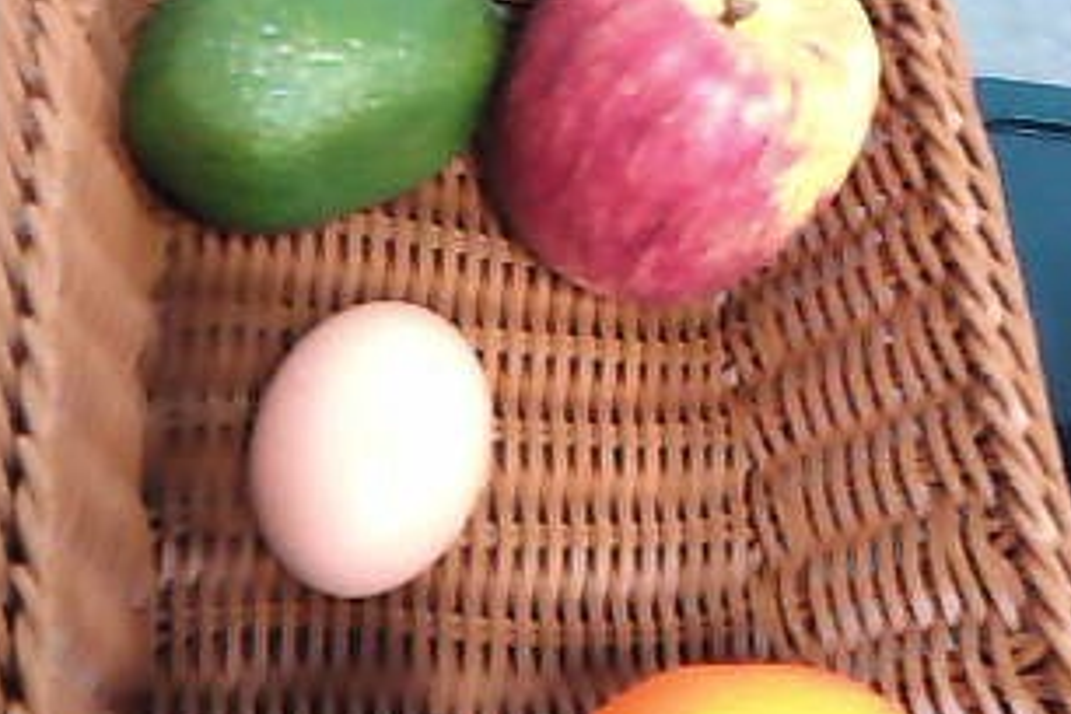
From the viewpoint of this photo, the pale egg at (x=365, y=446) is 28 centimetres away.
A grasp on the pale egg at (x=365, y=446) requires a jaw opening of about 4 centimetres.
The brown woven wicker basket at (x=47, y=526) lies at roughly 24 centimetres from the camera.
